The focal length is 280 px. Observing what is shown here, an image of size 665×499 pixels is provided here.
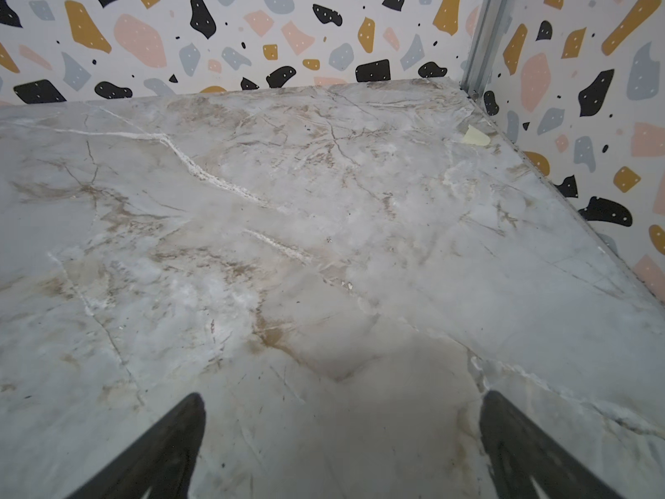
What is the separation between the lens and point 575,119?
304 millimetres

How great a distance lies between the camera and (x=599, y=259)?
0.703 feet

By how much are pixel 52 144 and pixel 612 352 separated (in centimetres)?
56.5

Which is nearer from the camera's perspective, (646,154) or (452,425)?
(452,425)

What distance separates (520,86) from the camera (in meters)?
0.375

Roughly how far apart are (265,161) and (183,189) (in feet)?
0.282

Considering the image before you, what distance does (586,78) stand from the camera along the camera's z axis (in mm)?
288

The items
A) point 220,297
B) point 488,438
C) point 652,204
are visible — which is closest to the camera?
point 488,438

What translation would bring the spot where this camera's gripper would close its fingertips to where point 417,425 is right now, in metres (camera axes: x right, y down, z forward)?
(0.044, 0.041, 0.058)

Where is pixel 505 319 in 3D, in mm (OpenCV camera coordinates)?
(119, 45, 187)

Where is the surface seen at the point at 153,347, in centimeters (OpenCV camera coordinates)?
(-11.5, 5.9, 18.7)

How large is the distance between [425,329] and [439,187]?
0.479 ft

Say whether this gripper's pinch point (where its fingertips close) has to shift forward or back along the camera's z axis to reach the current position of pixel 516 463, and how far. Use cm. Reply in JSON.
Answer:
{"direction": "back", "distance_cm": 1.9}

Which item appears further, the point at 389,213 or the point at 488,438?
the point at 389,213

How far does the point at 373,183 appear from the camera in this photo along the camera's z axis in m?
0.282

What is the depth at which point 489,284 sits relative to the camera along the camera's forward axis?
20.4 centimetres

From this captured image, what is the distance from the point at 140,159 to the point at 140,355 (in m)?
0.226

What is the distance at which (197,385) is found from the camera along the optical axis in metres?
0.171

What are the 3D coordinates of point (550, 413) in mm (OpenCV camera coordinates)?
(123, 86, 153)

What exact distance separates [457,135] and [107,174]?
0.393m

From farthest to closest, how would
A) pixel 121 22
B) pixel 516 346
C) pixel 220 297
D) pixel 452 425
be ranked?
pixel 121 22
pixel 220 297
pixel 516 346
pixel 452 425

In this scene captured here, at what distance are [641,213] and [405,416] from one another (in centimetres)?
29.2

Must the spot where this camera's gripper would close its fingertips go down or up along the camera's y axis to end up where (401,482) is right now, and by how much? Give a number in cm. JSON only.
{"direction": "down", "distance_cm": 5.9}

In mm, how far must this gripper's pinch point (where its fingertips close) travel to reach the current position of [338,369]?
80

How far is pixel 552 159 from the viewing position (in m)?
0.339

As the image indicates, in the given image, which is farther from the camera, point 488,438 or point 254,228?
point 254,228

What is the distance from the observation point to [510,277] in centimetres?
20.8
